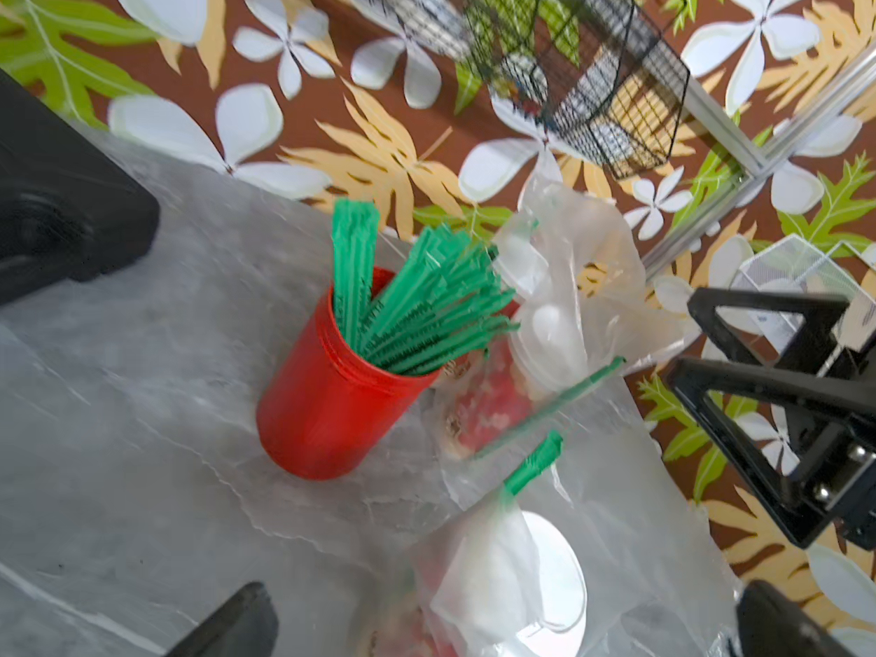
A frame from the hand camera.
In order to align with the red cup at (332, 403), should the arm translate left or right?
Left
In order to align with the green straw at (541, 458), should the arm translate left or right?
Right
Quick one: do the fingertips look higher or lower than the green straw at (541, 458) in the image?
Lower
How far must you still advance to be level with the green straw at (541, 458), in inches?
6.5 in
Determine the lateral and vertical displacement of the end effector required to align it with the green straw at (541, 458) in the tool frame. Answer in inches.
Right by 0.9 in; down by 3.9 in
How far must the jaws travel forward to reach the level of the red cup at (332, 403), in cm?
23.1 cm
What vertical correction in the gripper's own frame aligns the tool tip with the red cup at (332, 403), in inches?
Down by 4.2 in
